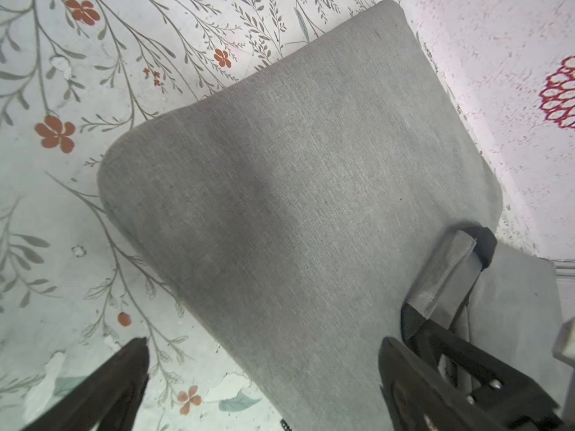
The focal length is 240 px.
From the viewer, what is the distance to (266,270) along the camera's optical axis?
6.26 inches

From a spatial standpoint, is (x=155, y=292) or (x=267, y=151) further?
(x=267, y=151)

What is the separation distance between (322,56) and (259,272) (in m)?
0.187

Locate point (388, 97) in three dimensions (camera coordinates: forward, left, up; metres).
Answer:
(0.261, -0.105, 0.117)

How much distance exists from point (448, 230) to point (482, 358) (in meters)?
0.138

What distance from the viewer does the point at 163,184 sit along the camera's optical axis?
138 mm

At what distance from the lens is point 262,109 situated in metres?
0.176

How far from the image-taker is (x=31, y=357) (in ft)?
0.346

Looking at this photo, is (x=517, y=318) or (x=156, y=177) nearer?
(x=156, y=177)

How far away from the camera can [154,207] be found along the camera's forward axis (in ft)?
0.445

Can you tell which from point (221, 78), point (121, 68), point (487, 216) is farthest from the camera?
point (487, 216)

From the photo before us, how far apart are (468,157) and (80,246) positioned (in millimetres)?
456

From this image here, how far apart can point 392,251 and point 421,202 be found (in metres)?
0.073

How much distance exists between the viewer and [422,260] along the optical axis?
25.4cm

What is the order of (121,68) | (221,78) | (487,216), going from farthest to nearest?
(487,216)
(221,78)
(121,68)

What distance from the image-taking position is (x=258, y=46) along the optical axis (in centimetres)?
21.0

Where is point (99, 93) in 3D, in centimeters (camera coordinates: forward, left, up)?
(13.7, 11.3, 6.9)

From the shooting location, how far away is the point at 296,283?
0.550ft

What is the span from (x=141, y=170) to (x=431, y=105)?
354 mm

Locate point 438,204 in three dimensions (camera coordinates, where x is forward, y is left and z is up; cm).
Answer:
(28.4, -16.9, 1.1)

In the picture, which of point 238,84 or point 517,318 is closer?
point 238,84

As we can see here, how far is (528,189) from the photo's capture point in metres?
0.569

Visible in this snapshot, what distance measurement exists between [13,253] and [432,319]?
0.296m
